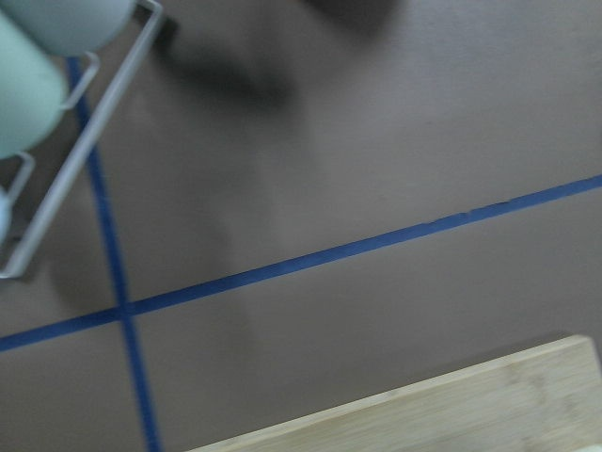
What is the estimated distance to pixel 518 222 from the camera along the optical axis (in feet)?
1.102

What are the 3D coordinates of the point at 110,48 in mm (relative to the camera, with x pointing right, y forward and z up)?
(-140, 321, 132)

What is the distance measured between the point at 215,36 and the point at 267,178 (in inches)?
4.55

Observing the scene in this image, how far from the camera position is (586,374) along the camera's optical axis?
0.319 metres

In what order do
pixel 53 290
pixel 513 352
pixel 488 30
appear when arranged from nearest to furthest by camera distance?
pixel 53 290 < pixel 513 352 < pixel 488 30

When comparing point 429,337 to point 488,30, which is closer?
point 429,337

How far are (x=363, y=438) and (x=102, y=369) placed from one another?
18.0 centimetres

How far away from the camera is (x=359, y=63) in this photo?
33.9 centimetres

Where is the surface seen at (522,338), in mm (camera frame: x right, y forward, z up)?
(165, 326, -82)

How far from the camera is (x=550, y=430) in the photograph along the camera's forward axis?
0.311m

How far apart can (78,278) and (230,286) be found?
103 mm

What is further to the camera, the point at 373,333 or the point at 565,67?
the point at 565,67

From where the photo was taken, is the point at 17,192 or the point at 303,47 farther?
the point at 303,47

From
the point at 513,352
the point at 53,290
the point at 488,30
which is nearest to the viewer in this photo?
the point at 53,290

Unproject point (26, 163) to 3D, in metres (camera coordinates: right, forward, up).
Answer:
(-0.192, 0.305, 0.046)

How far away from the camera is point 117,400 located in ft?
0.957

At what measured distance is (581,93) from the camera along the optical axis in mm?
355

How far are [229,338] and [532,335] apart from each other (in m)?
0.224

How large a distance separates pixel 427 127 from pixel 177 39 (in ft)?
0.658

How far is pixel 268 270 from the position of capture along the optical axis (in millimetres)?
313

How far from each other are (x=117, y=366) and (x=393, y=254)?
208 mm

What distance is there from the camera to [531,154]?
344 mm

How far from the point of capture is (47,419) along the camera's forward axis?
286 mm
